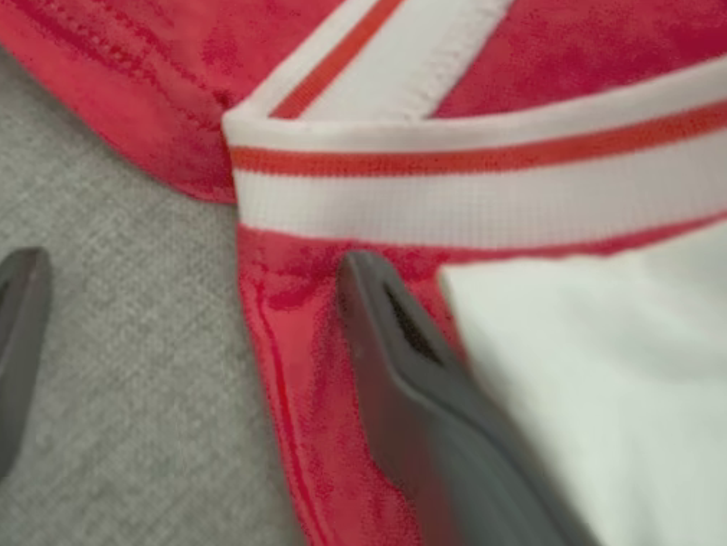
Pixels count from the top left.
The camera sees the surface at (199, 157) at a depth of 10.3 cm.
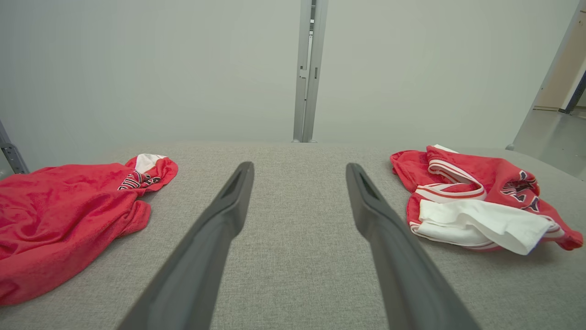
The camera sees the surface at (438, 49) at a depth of 75.6 cm.
